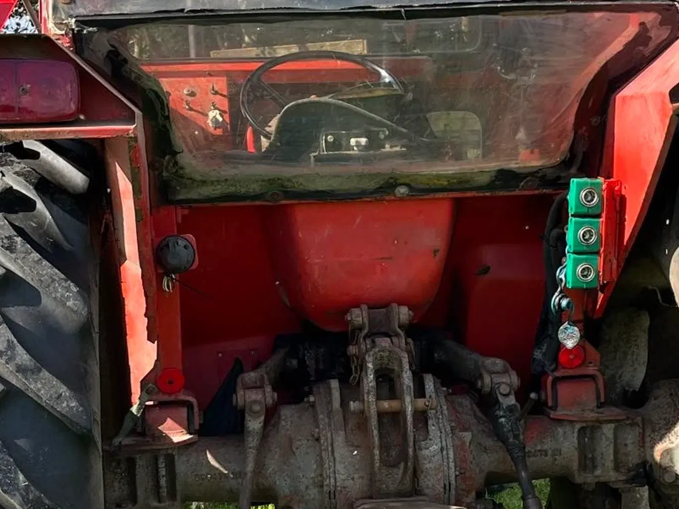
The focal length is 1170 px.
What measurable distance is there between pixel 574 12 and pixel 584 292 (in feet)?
2.22

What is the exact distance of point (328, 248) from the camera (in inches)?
111

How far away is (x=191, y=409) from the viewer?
277 centimetres

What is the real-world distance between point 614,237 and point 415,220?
487 millimetres

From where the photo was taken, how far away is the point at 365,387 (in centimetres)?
278

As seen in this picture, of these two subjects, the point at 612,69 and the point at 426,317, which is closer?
the point at 612,69

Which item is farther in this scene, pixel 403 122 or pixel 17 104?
pixel 403 122

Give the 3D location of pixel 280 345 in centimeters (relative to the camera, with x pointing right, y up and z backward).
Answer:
(-16, -25, -325)

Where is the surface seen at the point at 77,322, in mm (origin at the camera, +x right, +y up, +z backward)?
(-500, -131, -2259)

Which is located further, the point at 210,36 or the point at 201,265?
the point at 201,265

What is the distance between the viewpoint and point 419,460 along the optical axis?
280 cm

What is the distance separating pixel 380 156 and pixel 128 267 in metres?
0.64

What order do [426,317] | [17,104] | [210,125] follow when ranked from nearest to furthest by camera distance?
[17,104] → [210,125] → [426,317]

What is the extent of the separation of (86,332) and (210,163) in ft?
1.83

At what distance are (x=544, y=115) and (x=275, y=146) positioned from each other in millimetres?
624

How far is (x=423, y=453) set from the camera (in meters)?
2.80

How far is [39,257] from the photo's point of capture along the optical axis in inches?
90.8

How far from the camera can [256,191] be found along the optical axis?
8.94 ft

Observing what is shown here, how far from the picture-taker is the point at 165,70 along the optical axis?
8.26 ft

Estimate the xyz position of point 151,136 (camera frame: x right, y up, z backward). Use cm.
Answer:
(-41, 26, -263)

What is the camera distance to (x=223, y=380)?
128 inches

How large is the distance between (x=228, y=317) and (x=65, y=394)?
107 centimetres

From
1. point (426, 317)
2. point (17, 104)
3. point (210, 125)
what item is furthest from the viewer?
point (426, 317)
